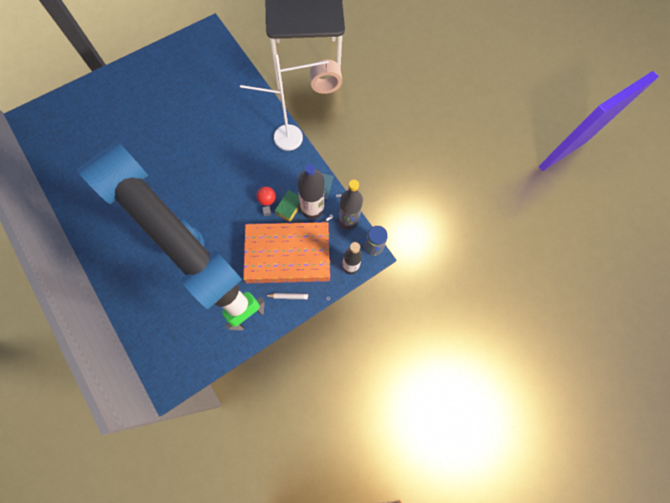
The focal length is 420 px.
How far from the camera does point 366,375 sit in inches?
87.79

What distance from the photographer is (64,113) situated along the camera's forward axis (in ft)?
5.49

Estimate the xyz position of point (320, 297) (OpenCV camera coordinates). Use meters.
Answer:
(-0.052, 0.161, 1.481)

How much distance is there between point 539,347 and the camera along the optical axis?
2297 millimetres

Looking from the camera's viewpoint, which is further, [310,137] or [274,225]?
[310,137]

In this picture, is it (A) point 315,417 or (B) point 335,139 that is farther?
(B) point 335,139

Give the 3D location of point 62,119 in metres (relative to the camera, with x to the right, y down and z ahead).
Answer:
(-1.082, -0.524, 1.666)

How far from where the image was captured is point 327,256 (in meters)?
1.46

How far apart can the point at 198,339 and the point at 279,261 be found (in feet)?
1.25

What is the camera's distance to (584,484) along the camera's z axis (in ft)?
6.90

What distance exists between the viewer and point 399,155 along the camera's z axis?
2.63m

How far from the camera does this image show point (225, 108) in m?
1.70

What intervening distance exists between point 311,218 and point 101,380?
32.82 inches

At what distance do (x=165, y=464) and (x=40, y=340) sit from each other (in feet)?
3.10

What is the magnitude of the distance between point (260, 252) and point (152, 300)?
1.350ft

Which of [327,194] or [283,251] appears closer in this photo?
[283,251]

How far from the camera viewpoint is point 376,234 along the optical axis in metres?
1.41
